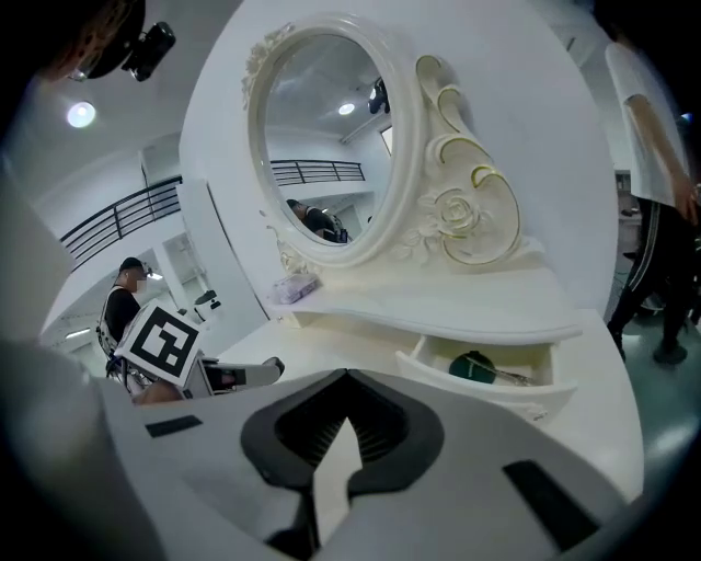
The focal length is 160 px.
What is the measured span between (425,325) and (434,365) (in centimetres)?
7.1

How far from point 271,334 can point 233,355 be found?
0.160 meters

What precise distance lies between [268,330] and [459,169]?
27.52 inches

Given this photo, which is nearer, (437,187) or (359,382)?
(359,382)

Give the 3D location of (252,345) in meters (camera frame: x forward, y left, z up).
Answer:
(0.517, 0.345, -0.202)

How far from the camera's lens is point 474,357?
16.3 cm

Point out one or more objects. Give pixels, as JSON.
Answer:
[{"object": "drawer", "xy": [493, 389]}]

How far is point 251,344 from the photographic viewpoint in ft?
1.723

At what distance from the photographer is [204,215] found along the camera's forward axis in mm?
950

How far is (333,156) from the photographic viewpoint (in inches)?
164.75

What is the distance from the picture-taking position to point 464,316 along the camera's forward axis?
0.158 m

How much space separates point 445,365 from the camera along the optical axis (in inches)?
7.42

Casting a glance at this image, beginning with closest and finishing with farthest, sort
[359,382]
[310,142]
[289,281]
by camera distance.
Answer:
[359,382]
[289,281]
[310,142]

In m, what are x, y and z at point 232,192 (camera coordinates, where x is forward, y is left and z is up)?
(0.686, 0.616, 0.502)

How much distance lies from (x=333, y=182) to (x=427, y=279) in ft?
17.940

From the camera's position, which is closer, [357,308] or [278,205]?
[357,308]

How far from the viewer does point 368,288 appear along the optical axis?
1.145 ft

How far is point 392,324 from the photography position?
8.25 inches
